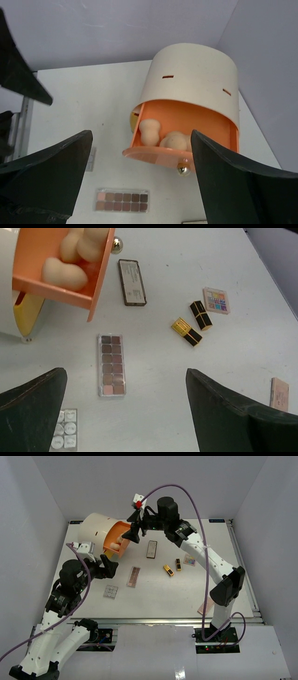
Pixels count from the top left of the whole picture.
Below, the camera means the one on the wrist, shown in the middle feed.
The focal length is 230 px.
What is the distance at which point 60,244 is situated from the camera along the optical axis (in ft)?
0.946

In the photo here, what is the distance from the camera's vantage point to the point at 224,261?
73.1 centimetres

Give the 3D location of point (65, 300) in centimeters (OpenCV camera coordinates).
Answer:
(-10.2, -4.8, 26.9)

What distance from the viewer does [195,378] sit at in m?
0.130

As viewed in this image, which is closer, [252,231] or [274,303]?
[274,303]

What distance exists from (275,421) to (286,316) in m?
0.775

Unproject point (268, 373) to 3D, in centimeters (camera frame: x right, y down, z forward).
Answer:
(31.0, 8.6, 60.0)

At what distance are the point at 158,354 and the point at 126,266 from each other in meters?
0.234

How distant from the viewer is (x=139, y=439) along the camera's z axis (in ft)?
1.359

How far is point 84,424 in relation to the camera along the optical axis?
1.277 ft

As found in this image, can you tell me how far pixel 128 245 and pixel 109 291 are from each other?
16.8 cm

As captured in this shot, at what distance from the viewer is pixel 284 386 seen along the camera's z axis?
1.935ft

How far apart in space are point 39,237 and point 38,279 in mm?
75

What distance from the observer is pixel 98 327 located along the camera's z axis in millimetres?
477

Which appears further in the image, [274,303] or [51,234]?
[274,303]

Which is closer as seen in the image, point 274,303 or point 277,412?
point 277,412

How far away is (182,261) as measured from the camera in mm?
660
